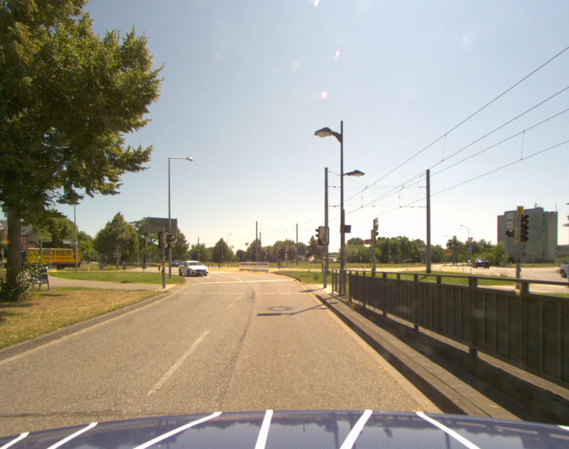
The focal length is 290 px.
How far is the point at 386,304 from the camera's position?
6091 millimetres

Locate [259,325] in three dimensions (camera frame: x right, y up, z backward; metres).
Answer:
(-0.63, -2.53, -7.05)

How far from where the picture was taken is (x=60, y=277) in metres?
23.7

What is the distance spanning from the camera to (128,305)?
9.50 metres

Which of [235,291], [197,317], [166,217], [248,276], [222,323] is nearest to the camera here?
[222,323]

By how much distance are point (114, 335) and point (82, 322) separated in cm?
118

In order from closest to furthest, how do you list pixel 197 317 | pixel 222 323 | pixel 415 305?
pixel 415 305
pixel 222 323
pixel 197 317

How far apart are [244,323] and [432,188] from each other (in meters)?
21.8

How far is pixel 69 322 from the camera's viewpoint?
6704 millimetres

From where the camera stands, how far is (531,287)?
15770 mm

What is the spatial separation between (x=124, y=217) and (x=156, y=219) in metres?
49.3

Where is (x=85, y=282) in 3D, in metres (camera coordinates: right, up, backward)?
(-14.90, -4.28, -20.74)

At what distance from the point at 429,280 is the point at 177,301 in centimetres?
1625

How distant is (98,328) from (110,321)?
0.56 meters

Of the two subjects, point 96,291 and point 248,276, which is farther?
point 248,276

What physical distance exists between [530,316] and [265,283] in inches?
514

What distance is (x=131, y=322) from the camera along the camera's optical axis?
7582mm

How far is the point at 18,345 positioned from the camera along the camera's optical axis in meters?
4.84

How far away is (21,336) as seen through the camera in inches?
215

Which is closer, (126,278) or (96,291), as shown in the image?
(96,291)

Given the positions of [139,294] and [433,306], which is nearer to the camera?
[433,306]

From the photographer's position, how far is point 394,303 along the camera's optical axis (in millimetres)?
5677

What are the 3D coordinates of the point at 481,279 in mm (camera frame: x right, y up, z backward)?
(12440, -3570, -18934)
